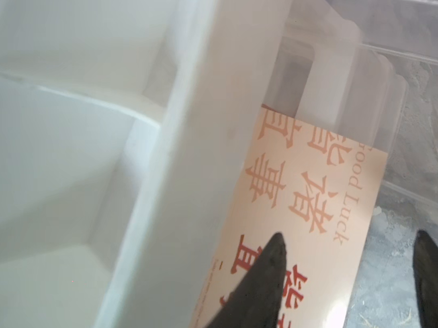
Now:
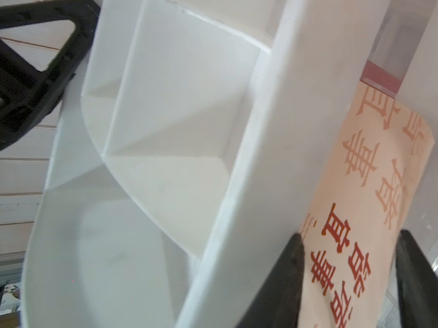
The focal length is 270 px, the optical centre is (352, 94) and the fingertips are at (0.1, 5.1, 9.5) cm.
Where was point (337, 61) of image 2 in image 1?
[229, 128]
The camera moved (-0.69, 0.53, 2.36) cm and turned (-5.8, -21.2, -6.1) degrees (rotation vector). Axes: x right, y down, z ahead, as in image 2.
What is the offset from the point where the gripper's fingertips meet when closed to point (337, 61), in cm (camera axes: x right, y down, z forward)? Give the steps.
In image 1: (229, 128)
Lens distortion: small, but non-square pixels can throw off triangulation
Depth: about 7.9 cm
Right of the camera = (x - centre x) * depth / focal length = (337 - 352) * 7.9 / 270 = -0.4 cm
Down from the camera = (y - centre y) * depth / focal length = (61 - 94) * 7.9 / 270 = -1.0 cm
Offset = (right, down, depth) - fingertips = (-0.4, -1.0, 7.9) - (0.1, 5.1, 9.5) = (-0.5, -6.1, -1.6) cm
Between the fingers? no
